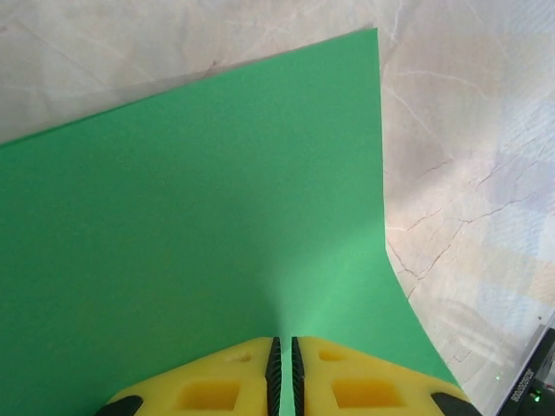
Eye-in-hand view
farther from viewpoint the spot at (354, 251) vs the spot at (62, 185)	the spot at (354, 251)
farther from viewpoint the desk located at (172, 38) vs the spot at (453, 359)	the spot at (453, 359)
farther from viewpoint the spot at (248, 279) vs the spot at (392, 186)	the spot at (392, 186)
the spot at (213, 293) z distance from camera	7.5 cm
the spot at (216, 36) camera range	6.2 cm
